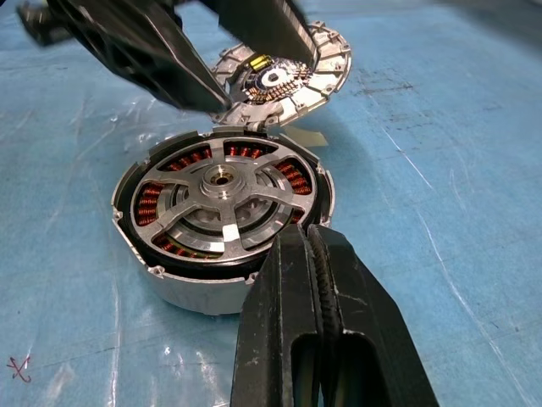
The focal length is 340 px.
| distance from the spoked rotor @ 225,191 to the spot at 115,387 (mm) | 83 |
| measured depth of the lid @ 287,71 (mm) | 199 |
| measured depth of the spoked rotor @ 225,191 (mm) | 141 |
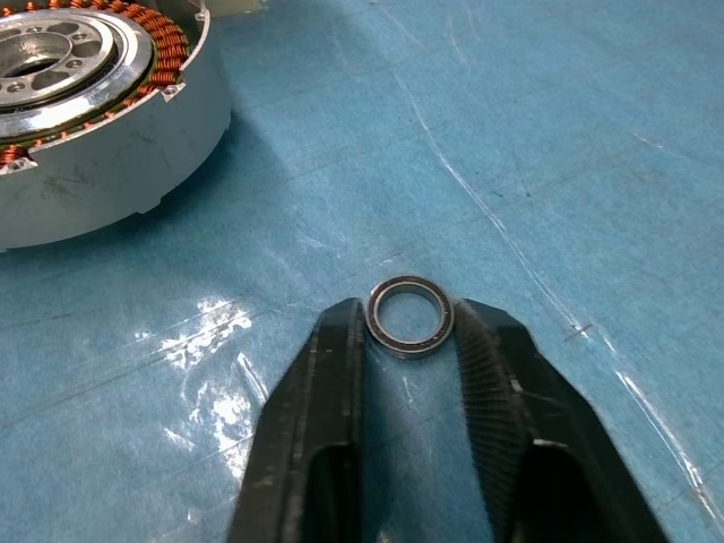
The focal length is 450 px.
| distance from the spot at 279,326 to the spot at 368,53 (mm) | 120 |
| measured depth of the spot at 517,243 (mm) | 120 |
| measured depth of the spot at 114,78 (mm) | 111 |
